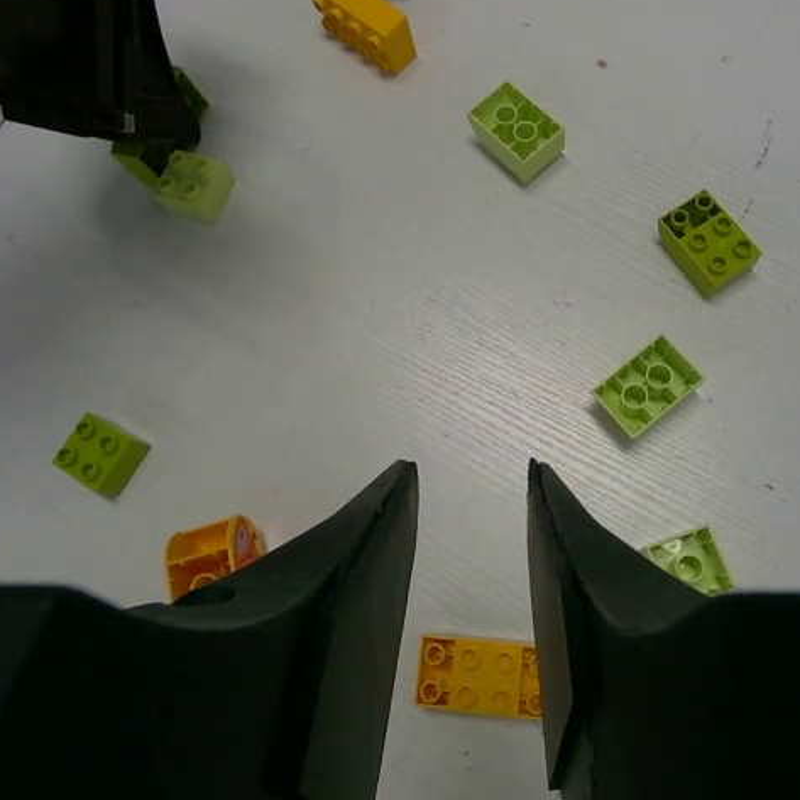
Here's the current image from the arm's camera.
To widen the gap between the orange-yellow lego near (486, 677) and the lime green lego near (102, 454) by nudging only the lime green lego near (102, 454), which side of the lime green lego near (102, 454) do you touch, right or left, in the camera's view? right
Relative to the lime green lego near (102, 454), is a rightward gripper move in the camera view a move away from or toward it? away from
